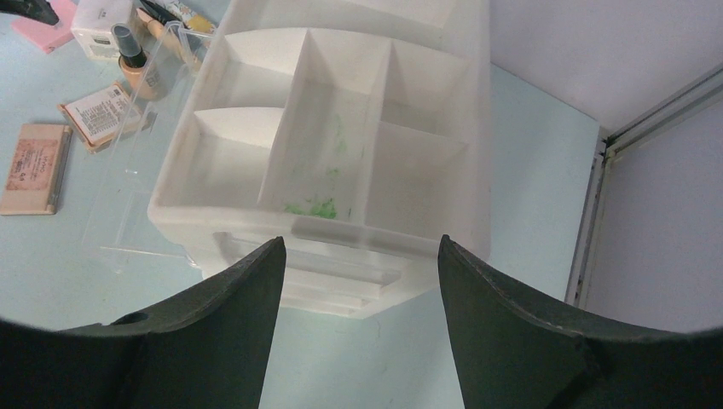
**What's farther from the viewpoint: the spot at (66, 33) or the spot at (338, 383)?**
The spot at (66, 33)

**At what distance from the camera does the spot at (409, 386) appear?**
About 39.4cm

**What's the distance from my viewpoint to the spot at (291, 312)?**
About 39.5cm

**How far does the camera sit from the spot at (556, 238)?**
About 51.1cm

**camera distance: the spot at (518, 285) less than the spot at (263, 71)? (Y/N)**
Y

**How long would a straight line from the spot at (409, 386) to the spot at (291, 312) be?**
About 15.1cm

